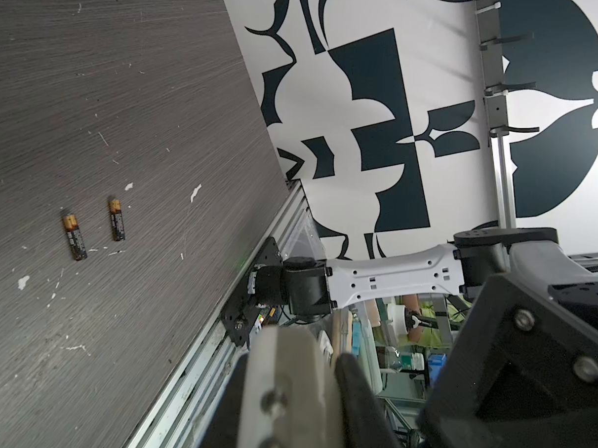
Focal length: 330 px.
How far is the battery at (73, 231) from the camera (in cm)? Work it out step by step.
Real size ≈ 4.7 cm
Endpoints: (66, 210), (82, 259)
Apparent size = √((82 - 66)² + (259 - 210)²) = 52 px
Distance = focal length · real size / apparent size = 330 · 4.7 / 52 = 29.8 cm
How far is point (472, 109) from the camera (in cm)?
64.6
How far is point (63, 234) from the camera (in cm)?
31.8
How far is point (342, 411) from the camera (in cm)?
7.3
